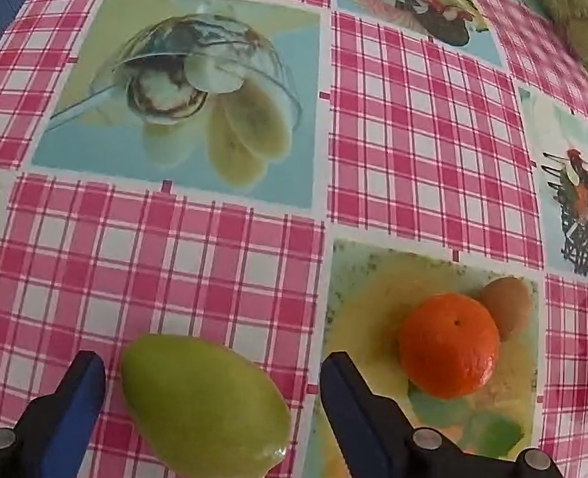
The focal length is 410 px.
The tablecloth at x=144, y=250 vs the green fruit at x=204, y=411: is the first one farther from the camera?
Yep

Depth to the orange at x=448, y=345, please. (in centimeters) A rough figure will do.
Approximately 13 cm

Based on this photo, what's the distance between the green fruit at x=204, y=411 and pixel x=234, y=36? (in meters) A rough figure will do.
Approximately 0.17 m

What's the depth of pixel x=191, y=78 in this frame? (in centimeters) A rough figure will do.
Approximately 17 cm

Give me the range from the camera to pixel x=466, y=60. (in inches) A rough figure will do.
Approximately 9 in

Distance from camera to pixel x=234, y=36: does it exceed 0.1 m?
Yep

